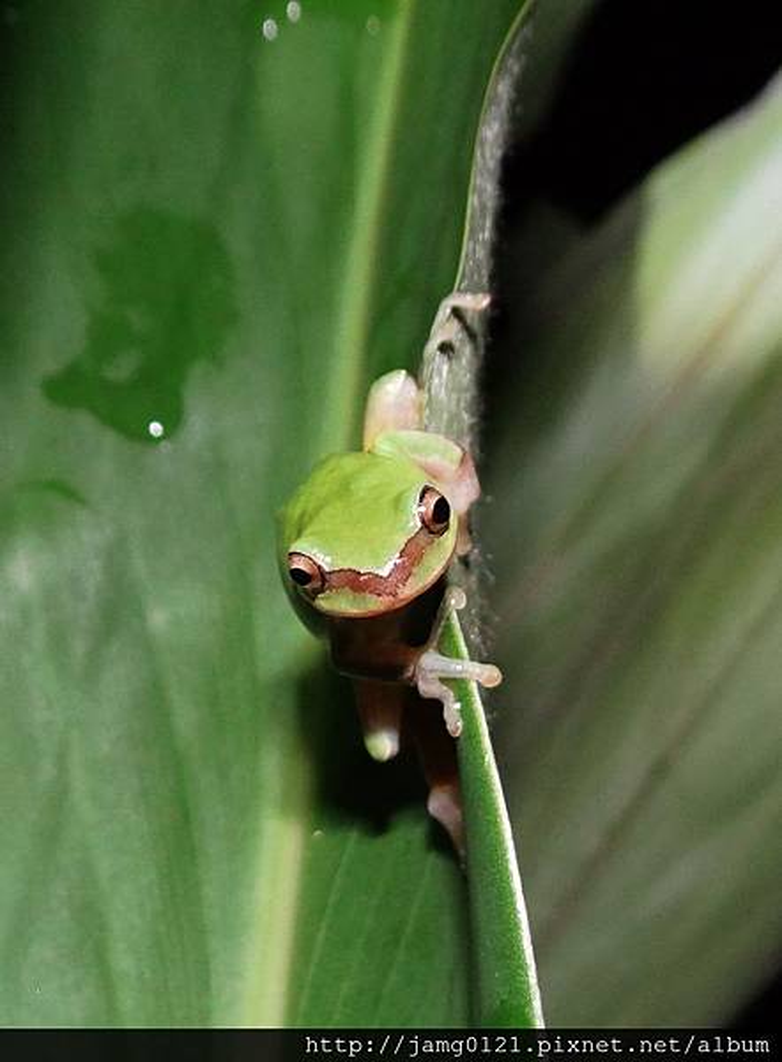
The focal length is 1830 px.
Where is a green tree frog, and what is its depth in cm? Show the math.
Pixel: (390, 577)
Endpoints: (379, 381), (459, 848)
Apparent size = √((459 − 379)² + (848 − 381)²) = 474 px
Physical size ≈ 3.2 cm
Depth = focal length × physical size ÷ apparent size = 1830 × 3.2 ÷ 474 = 12.4 cm
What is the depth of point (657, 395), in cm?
13.2
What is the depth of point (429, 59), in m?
0.111
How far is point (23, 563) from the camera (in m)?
0.112
